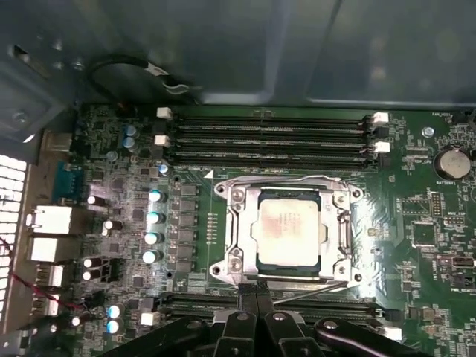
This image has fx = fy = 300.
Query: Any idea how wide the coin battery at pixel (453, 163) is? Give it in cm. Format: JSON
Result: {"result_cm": 2.4}
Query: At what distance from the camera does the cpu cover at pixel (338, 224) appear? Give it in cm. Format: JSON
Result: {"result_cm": 19.5}
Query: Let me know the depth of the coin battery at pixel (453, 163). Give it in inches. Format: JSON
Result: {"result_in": 7.8}
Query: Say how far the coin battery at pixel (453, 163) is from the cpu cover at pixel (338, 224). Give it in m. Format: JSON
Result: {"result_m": 0.090}
